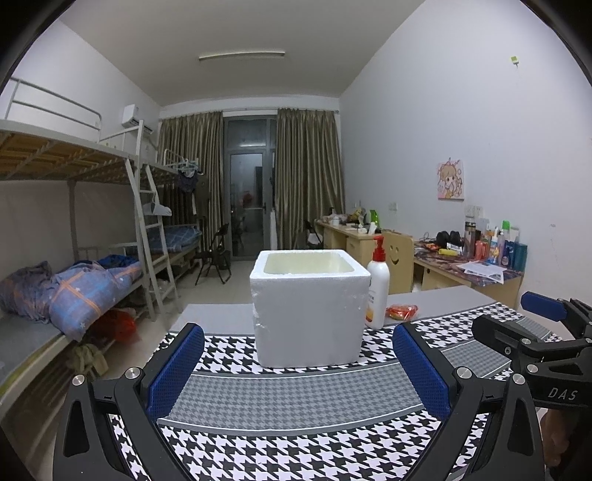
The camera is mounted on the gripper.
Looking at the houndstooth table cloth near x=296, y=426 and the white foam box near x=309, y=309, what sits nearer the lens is the houndstooth table cloth.
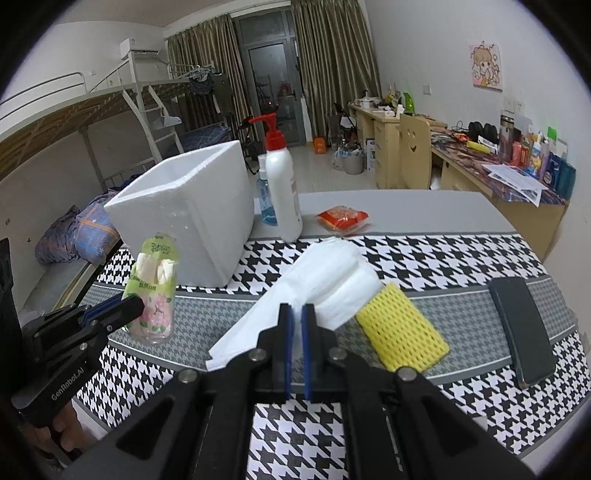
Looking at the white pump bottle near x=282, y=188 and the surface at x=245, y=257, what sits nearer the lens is the white pump bottle near x=282, y=188.
